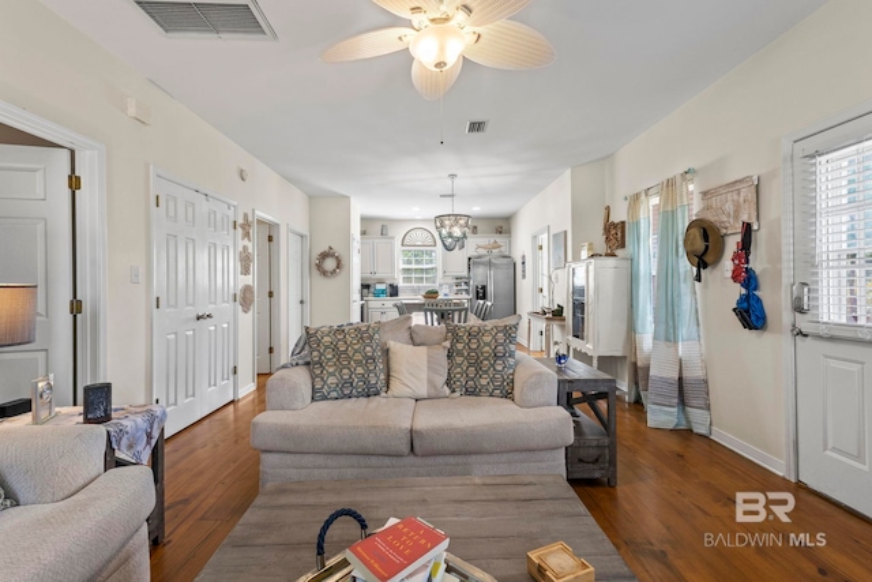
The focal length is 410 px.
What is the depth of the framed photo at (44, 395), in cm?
169.1
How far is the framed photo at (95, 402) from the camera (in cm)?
165.8
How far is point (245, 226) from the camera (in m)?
4.531
